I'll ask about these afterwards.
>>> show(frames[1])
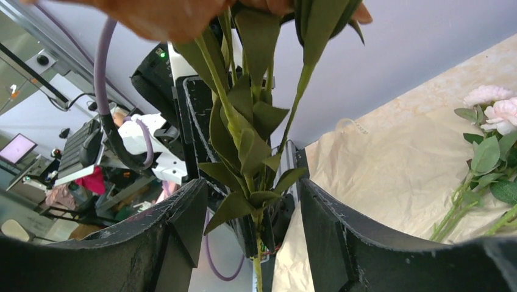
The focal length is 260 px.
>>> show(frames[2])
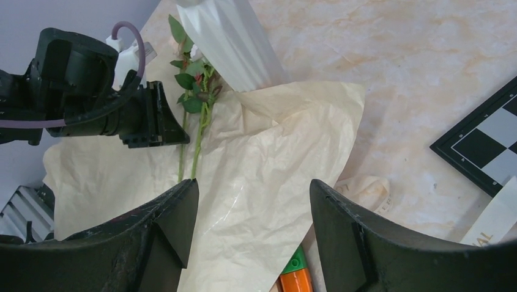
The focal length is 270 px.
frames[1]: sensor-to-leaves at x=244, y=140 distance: 10 centimetres
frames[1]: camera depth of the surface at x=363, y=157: 58 centimetres
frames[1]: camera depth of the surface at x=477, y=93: 43 centimetres
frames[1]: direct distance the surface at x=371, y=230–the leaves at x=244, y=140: 5 centimetres
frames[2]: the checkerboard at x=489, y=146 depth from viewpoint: 29 centimetres
